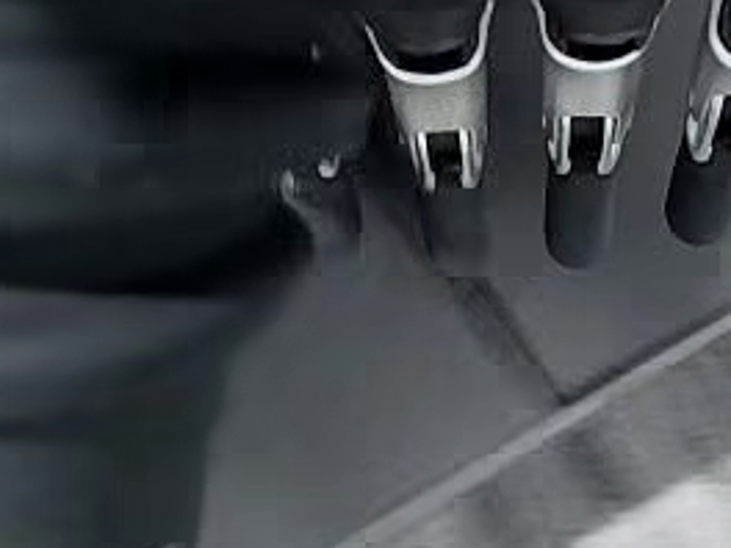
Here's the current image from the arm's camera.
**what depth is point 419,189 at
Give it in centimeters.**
Point 419,189 sits about 17.6 cm away.

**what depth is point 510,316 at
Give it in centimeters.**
Point 510,316 sits about 24.3 cm away.

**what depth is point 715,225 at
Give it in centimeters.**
Point 715,225 sits about 17.1 cm away.

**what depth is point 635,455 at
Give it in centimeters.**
Point 635,455 sits about 56.3 cm away.

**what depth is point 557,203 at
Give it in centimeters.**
Point 557,203 sits about 18.2 cm away.

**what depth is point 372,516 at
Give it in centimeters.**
Point 372,516 sits about 31.5 cm away.

